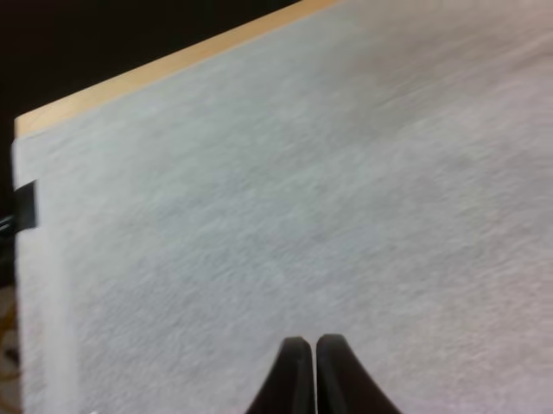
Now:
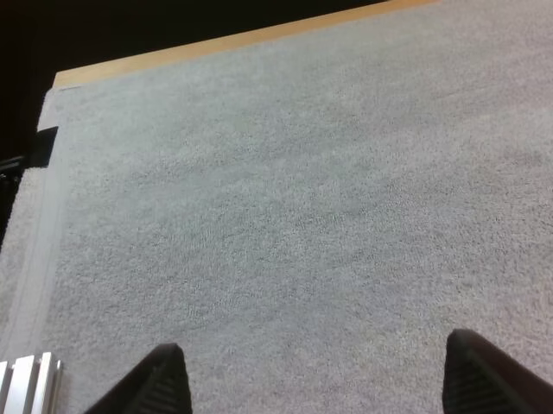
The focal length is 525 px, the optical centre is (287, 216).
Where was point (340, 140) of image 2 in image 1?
[297, 163]
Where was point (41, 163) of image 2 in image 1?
[31, 224]
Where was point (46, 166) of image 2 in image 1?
[36, 226]
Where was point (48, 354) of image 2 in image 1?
[95, 412]
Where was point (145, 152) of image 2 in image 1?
[124, 199]
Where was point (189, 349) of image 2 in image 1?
[207, 386]
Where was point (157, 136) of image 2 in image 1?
[131, 180]
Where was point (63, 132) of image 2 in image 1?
[41, 187]
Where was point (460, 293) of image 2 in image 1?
[414, 301]
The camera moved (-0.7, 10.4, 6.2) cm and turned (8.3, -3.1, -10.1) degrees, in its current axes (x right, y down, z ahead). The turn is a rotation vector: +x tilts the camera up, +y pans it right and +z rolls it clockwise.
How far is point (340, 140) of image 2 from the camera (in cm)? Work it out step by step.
Match in image 1: (297, 163)
Lens distortion: small
Corrected for the turn = (297, 163) rotated by (-8.3, 3.1, 10.1) degrees = (328, 244)
Parallax in y = 244 − 140 = 104 px
Pixels from centre = 244 − 216 = 28 px
Depth = (focal length × move down − pixels from centre × move ahead) / parallax = (525 × 10.4 − 28 × 6.2) / 104 = (5460 − 173.6) / 104 = 5286.4 / 104 = 50.8 cm
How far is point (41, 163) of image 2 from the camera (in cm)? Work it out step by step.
Match in image 1: (31, 224)
Lens distortion: small
Corrected for the turn = (31, 224) rotated by (-8.3, 3.1, 10.1) degrees = (60, 257)
Parallax in y = 257 − 163 = 94 px
Pixels from centre = 257 − 216 = 41 px
Depth = (focal length × move down − pixels from centre × move ahead) / parallax = (525 × 10.4 − 41 × 6.2) / 94 = (5460 − 254.2) / 94 = 5205.8 / 94 = 55.4 cm
